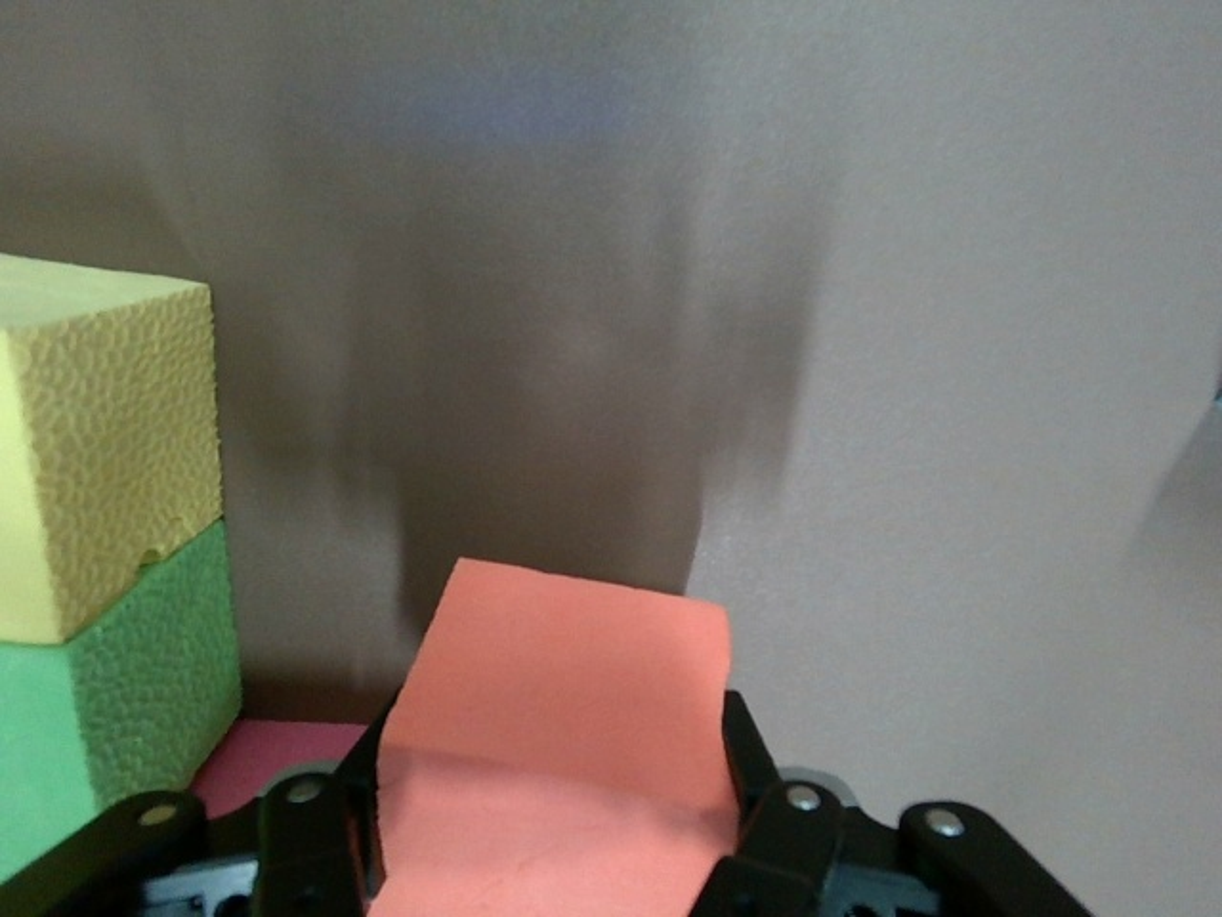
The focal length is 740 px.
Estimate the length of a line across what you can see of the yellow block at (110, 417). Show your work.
Physical size ≈ 7.0 cm
Edges: (110, 272), (110, 604)
Size in the image = 604 − 272 = 332 px
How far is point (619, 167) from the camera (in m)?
0.16
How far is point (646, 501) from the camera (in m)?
0.19
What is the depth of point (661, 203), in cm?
16.1
